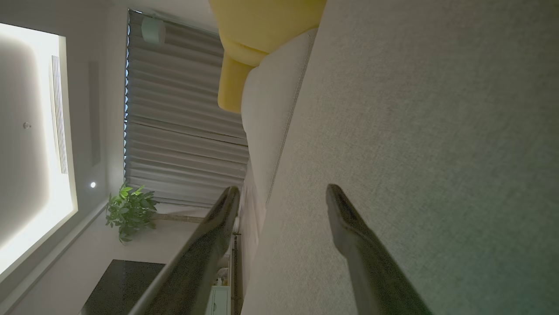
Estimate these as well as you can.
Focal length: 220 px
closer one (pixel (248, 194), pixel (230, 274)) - pixel (230, 274)
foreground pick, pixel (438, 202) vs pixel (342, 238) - pixel (342, 238)
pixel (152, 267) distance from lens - 2638 mm
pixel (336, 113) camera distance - 227 mm
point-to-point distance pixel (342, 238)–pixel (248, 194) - 3162 mm
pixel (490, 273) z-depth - 92 mm
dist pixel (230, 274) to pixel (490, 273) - 2878 mm
